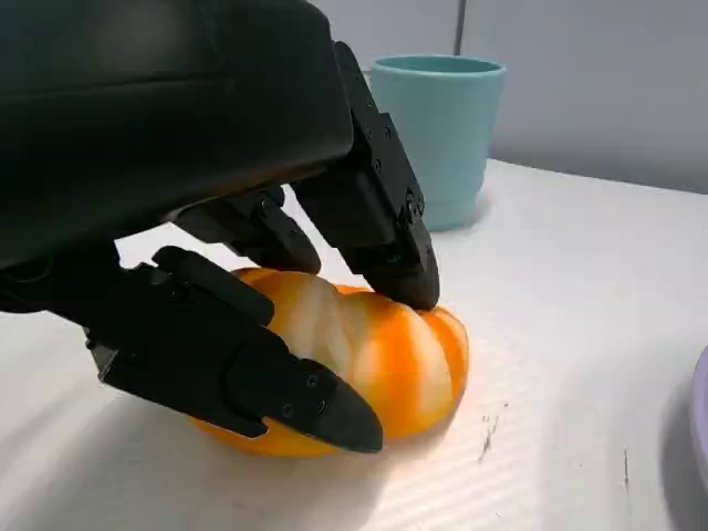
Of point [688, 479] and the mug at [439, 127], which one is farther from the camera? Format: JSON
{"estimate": "mug at [439, 127]"}
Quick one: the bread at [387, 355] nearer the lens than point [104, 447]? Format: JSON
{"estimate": true}
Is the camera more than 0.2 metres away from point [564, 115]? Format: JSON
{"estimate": true}
